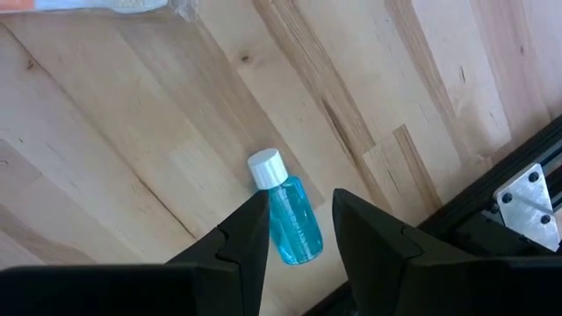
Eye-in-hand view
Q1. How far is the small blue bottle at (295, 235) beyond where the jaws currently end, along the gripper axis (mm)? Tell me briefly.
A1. Around 79 mm to go.

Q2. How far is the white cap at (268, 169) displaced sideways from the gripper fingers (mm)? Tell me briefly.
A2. Roughly 18 mm left for the white cap at (268, 169).

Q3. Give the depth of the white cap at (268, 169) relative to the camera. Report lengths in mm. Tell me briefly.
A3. Roughly 188 mm.

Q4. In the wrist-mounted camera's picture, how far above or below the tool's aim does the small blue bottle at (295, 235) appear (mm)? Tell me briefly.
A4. Estimate: 72 mm down.

